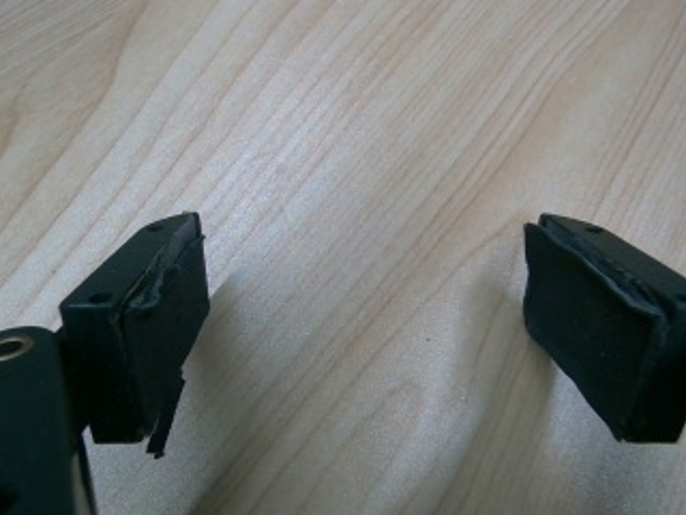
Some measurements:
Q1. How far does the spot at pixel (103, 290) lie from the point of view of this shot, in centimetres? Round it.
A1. Roughly 7 centimetres

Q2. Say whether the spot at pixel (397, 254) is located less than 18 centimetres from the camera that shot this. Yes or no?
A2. Yes

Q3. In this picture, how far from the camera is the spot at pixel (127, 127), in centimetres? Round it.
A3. Roughly 12 centimetres

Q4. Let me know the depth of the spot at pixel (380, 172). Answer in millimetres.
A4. Roughly 119 millimetres

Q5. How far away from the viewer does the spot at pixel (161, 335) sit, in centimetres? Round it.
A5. Roughly 7 centimetres

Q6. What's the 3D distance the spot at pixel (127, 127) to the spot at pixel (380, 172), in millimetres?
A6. Roughly 69 millimetres

